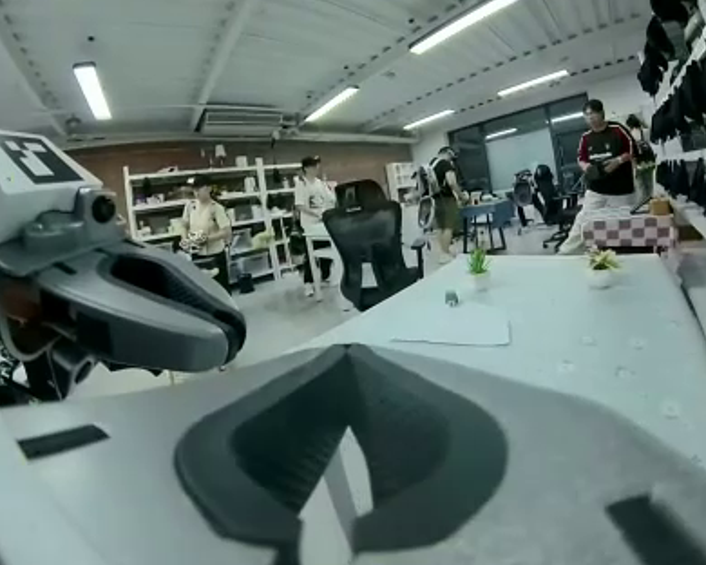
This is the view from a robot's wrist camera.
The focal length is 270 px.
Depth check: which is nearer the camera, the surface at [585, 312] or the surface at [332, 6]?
the surface at [585, 312]
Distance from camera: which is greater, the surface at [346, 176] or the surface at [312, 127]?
the surface at [346, 176]
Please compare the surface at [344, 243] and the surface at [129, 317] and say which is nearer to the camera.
the surface at [129, 317]
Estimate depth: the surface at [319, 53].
8.1 feet
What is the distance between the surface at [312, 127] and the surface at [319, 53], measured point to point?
6.5 feet
